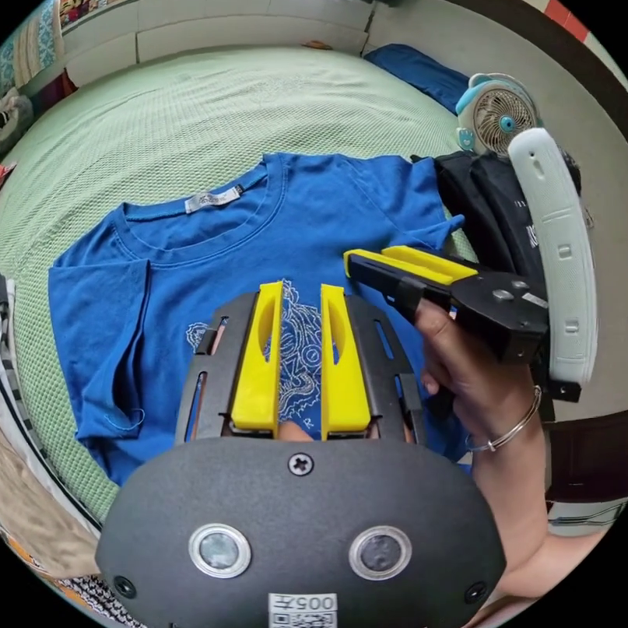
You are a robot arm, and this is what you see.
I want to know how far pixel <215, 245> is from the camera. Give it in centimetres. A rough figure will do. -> 24 centimetres.
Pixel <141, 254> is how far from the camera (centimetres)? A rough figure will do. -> 21 centimetres.
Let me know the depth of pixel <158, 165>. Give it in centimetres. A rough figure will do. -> 24 centimetres.
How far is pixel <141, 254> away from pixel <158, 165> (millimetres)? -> 176 millimetres.
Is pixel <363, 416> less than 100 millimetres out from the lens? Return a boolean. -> True
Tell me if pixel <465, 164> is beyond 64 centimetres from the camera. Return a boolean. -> False
